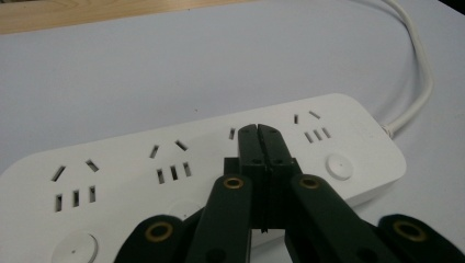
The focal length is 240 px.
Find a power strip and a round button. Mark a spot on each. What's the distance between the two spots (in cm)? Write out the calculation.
Power strip: pixel (81, 191), depth ≈ 10.3 cm
Round button: pixel (339, 167), depth ≈ 12.7 cm
Difference in the image plane ≈ 12.3 cm
Depth difference = 12.7 − 10.3 = 2.4 cm
Straight-line distance = √(difference in the image plane² + depth difference²) = √(12.3² + 2.4²) = 12.5 cm
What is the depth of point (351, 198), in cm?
12.5
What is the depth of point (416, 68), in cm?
25.2
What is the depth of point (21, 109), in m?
0.16
